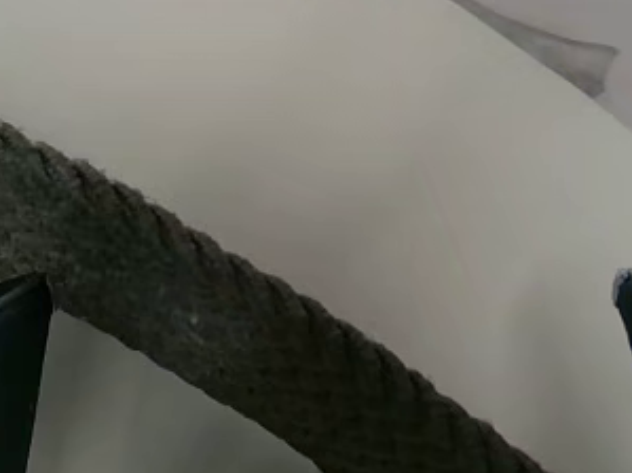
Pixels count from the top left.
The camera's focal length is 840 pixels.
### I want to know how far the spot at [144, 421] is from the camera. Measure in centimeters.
10.5 cm

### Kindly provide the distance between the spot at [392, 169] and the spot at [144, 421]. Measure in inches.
2.3 in

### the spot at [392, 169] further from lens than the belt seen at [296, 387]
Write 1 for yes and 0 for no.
1

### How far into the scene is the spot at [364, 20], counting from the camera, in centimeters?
15.6 cm

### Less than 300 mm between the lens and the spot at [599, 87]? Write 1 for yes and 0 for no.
1

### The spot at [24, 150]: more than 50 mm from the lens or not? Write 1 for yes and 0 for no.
1

